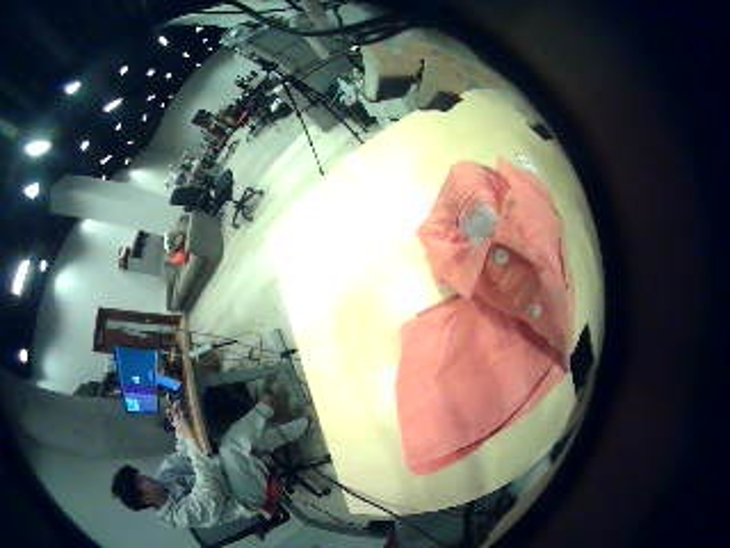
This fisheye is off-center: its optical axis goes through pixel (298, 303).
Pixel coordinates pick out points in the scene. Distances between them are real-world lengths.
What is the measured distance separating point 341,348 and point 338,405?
10.9 centimetres

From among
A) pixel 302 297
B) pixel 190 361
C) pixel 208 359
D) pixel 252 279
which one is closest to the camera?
pixel 302 297

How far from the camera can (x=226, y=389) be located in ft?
5.167

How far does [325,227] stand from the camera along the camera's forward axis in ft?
1.166

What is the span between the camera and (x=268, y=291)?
1702 mm

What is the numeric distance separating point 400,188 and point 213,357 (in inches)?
104.37

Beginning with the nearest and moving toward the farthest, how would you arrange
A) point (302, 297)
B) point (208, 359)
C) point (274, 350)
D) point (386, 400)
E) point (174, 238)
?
1. point (386, 400)
2. point (302, 297)
3. point (274, 350)
4. point (208, 359)
5. point (174, 238)

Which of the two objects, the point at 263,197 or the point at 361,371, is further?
the point at 263,197

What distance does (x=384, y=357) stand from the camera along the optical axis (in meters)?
0.245

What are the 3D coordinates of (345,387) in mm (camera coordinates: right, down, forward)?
(84, 149, 280)

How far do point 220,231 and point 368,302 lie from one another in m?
3.273

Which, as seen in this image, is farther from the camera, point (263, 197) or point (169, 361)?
point (263, 197)

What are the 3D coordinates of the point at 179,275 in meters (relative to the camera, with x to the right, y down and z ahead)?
(-2.524, -0.608, 3.136)

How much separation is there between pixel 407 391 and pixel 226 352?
2.343 meters

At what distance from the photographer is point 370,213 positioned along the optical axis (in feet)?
0.933

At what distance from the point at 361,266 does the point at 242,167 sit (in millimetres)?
3991

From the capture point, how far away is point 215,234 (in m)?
2.733

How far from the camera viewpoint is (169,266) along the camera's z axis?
3259mm

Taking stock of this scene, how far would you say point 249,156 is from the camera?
276.3 centimetres

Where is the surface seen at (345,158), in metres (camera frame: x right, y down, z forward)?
(0.117, -0.360, 0.333)

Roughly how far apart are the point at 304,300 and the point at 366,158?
359mm

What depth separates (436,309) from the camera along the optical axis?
18.1cm

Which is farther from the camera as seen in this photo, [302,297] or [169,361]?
[169,361]
